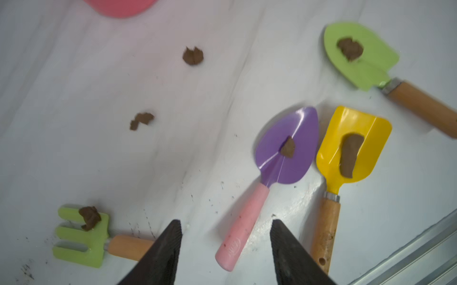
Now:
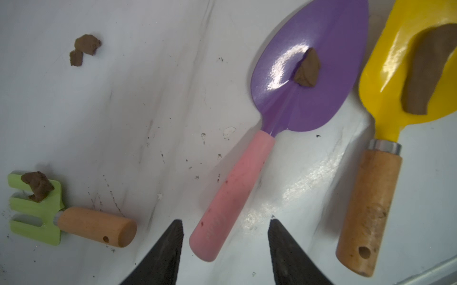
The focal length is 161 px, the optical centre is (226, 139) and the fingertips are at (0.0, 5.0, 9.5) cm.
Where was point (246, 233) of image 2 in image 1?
[249, 253]
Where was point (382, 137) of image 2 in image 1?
[330, 191]
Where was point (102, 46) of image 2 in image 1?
[154, 119]
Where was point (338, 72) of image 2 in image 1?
[305, 151]
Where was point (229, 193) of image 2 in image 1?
[242, 224]
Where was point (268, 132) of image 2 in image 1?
[265, 184]
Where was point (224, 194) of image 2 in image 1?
[239, 225]
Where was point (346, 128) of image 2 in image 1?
[311, 183]
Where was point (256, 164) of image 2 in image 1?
[258, 205]
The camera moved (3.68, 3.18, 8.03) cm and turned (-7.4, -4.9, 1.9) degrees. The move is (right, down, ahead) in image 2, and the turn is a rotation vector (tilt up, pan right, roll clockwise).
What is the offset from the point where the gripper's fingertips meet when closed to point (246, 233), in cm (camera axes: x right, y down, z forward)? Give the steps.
Same point in image 1: (249, 253)
Lens distortion: small
With the camera's turn undone = (249, 253) rotated by (7.4, 4.9, -1.9) degrees = (264, 225)
Shift in x = 264 − 246 = 18 px
Pixels from centre = 264 − 226 = 38 px
Depth = (focal length × move right − pixels from centre × move ahead) / shift = (161 × 3.68 − 38 × 8.03) / 18 = (592.48 − 305.14) / 18 = 287.34 / 18 = 16.0 cm
Right of the camera ≈ 2.0 cm
Down from the camera ≈ 8.9 cm
From the fingertips = (right, down, depth) − fingertips = (2.0, 8.9, 16.0) − (0.0, 5.0, 9.5) = (2.0, 3.9, 6.5) cm
If I closed now, would that point be between the fingertips? no
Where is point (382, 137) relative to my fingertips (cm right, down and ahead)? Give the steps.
Same point in image 1: (330, 191)
Lens distortion: small
With the camera's turn undone = (330, 191) rotated by (7.4, 4.9, -1.9) degrees = (348, 168)
Shift in x = 348 − 382 = -34 px
Pixels from centre = 348 − 226 = 122 px
Depth = (focal length × move right − pixels from centre × move ahead) / shift = (161 × 3.68 − 122 × 8.03) / (-34) = (592.48 − 979.66) / (-34) = -387.18 / (-34) = 11.4 cm
Right of the camera = (x − centre x) × depth / focal length = (382 − 226) × 11.4 / 161 = 11.0 cm
Down from the camera = (y − centre y) × depth / focal length = (137 − 139) × 11.4 / 161 = -0.1 cm
From the fingertips = (right, down, depth) − fingertips = (11.0, -0.1, 11.4) − (0.0, 5.0, 9.5) = (11.0, -5.1, 1.9) cm
If I closed now, would that point be between the fingertips? no
